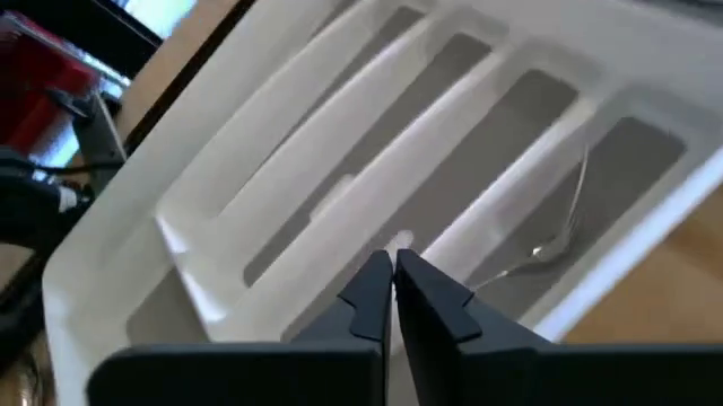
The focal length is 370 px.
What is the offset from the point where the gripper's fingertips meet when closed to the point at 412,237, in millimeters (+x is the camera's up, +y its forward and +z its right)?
(0, 99, 19)

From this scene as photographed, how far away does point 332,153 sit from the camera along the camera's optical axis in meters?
0.250

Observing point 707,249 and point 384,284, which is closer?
point 384,284

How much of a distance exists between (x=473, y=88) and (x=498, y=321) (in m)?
0.183

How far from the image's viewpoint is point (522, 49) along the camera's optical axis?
0.678 ft

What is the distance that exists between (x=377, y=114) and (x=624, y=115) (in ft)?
0.447

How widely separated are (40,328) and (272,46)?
35.0 cm

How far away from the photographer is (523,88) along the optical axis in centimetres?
20.3

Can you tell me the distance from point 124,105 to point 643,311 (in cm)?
49.1

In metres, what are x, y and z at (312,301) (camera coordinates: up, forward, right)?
(-0.060, 0.225, -0.030)

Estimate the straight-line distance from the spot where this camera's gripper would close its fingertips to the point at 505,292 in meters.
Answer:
0.092

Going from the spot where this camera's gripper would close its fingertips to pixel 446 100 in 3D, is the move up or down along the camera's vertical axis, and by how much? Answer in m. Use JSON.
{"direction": "up", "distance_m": 0.082}

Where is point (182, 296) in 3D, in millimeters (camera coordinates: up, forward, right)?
(-70, 277, -136)

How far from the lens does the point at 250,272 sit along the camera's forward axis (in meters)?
0.253

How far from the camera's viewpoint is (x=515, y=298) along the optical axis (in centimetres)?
17.3

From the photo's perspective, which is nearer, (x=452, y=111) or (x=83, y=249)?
(x=452, y=111)

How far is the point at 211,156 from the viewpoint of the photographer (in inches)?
11.04

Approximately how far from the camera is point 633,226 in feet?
0.522

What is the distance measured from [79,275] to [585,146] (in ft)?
1.220

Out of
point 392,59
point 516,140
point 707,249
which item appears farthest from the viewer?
point 392,59

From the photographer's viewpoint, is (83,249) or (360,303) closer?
(360,303)

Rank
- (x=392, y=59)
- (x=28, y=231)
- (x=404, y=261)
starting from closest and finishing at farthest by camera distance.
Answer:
(x=404, y=261)
(x=392, y=59)
(x=28, y=231)

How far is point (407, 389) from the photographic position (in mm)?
186

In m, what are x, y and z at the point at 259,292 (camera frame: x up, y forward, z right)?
(-0.057, 0.238, -0.066)

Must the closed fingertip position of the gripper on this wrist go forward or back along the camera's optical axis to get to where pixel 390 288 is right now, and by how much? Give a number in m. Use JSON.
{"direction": "back", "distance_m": 0.031}

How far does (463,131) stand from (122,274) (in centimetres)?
28.1

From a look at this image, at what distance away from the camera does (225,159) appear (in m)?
0.281
